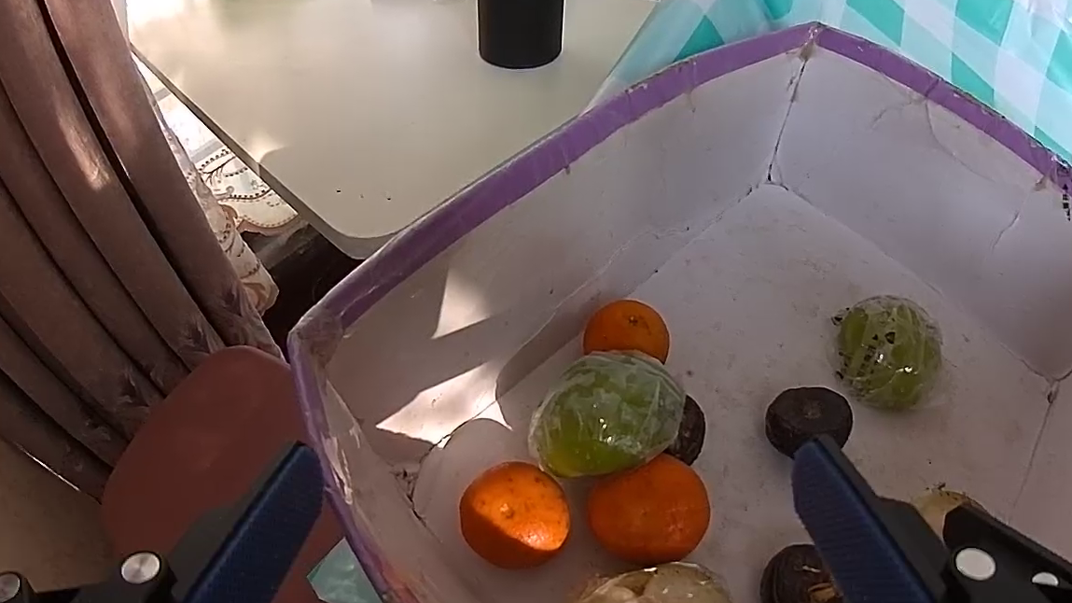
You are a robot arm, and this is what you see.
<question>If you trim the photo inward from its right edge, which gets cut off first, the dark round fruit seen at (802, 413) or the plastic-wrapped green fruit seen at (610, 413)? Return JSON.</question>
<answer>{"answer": "the dark round fruit"}</answer>
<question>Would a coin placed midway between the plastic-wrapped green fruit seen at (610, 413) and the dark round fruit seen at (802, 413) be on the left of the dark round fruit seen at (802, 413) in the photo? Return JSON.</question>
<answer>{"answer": "yes"}</answer>
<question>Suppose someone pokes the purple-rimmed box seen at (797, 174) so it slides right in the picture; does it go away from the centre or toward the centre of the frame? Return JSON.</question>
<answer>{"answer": "away from the centre"}</answer>
